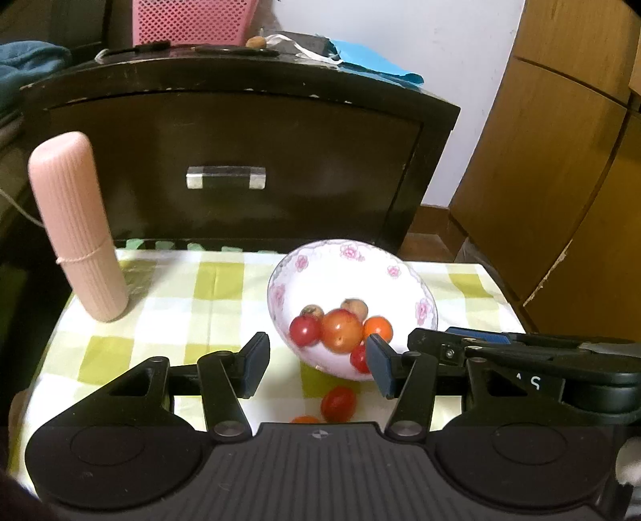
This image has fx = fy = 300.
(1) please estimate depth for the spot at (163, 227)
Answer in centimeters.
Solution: 35.7 centimeters
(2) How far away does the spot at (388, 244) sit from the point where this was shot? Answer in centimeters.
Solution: 47.1 centimeters
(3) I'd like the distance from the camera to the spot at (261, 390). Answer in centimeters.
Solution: 25.6 centimeters
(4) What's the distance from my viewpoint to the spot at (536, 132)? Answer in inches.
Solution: 23.1 inches
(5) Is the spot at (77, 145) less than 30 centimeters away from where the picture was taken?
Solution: yes
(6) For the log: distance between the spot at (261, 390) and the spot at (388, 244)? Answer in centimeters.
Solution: 31.0 centimeters
